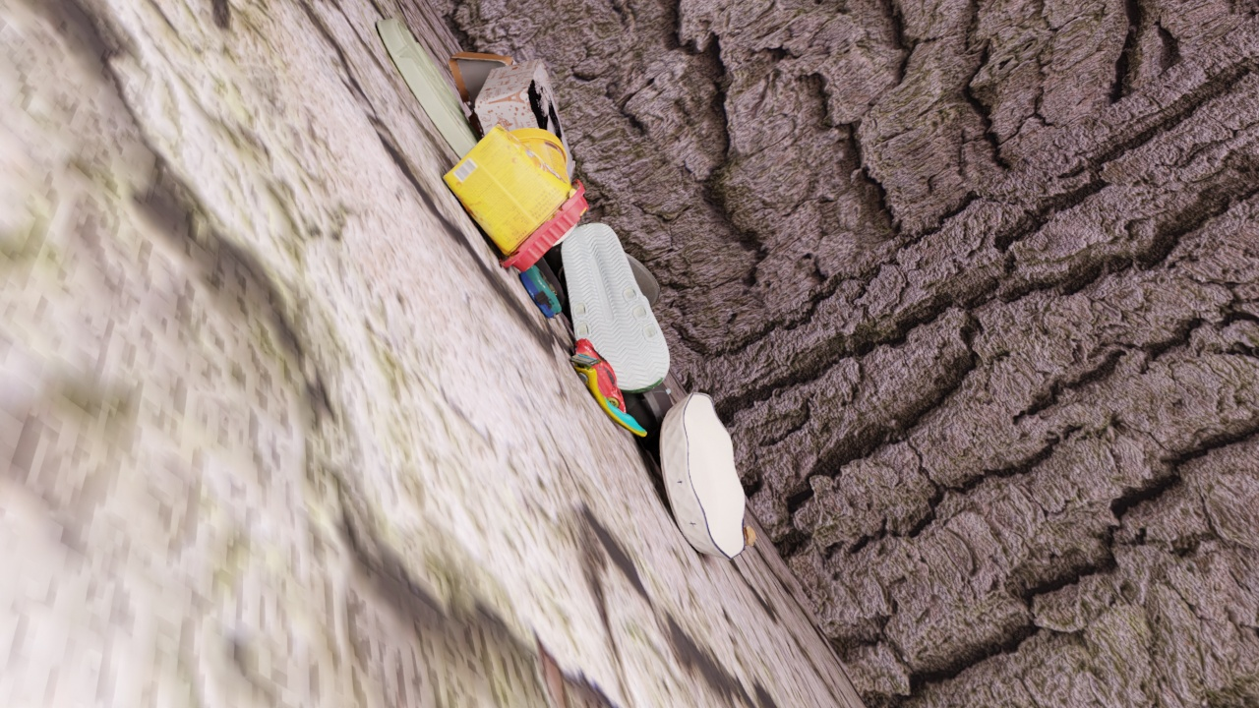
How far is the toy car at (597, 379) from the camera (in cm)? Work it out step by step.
Endpoints: (575, 347), (625, 407)
Physical span ≈ 9.2 cm
Apparent span = √((625 - 575)² + (407 - 347)²) = 78 px
Focal length ≈ 900 px
Distance = focal length · physical span / apparent span = 900 · 9.2 / 78 = 106.2 cm
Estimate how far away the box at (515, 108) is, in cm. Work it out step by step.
Endpoints: (450, 58), (573, 176)
Physical span ≈ 24.7 cm
Apparent span = √((573 - 450)² + (176 - 58)²) = 170 px
Distance = focal length · physical span / apparent span = 900 · 24.7 / 170 = 130.8 cm
